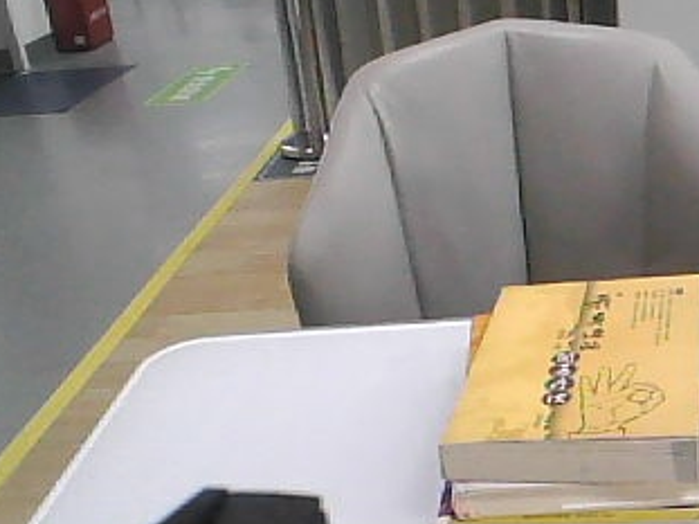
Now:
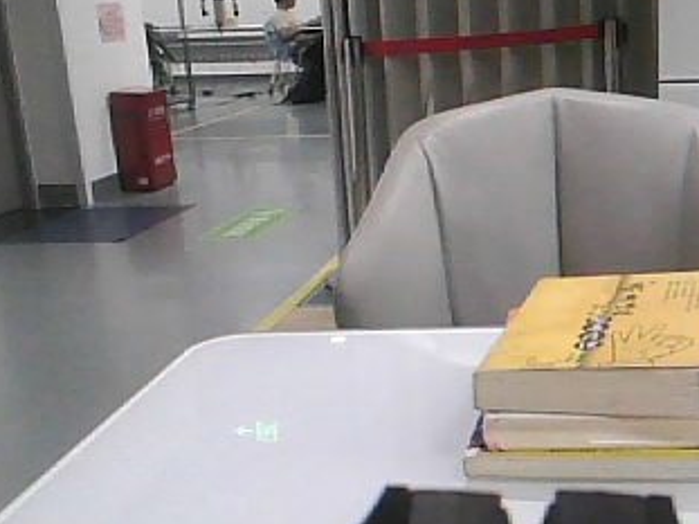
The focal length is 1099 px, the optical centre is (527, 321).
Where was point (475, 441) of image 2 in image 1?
[445, 509]
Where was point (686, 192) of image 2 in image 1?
[650, 134]
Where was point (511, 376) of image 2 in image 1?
[478, 450]
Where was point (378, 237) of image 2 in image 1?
[331, 205]
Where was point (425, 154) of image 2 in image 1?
[373, 106]
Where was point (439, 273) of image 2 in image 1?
[397, 231]
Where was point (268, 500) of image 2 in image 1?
out of view
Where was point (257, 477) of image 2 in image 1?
out of view
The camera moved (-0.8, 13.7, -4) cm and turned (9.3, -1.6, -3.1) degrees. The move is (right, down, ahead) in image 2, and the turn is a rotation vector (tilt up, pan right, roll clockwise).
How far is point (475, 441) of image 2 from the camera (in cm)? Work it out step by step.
In image 1: (445, 509)
Lens distortion: small
Corrected for the turn = (445, 509) rotated by (-9.3, 1.6, 3.1) degrees = (458, 695)
Parallax in y = 695 - 441 = 254 px
Pixels from centre = 695 - 321 = 374 px
Depth = (focal length × move down - pixels from centre × move ahead) / parallax = (1099 × 13.7 - 374 × (-4)) / 254 = (15056.3 - (-1496)) / 254 = 16552.3 / 254 = 65.2 cm
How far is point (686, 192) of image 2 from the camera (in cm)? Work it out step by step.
In image 1: (650, 134)
Lens distortion: small
Corrected for the turn = (650, 134) rotated by (-9.3, 1.6, 3.1) degrees = (684, 321)
Parallax in y = 321 - 192 = 129 px
Pixels from centre = 321 - 321 = 0 px
Depth = (focal length × move down - pixels from centre × move ahead) / parallax = (1099 × 13.7 - 0 × (-4)) / 129 = (15056.3 - 0) / 129 = 15056.3 / 129 = 116.7 cm
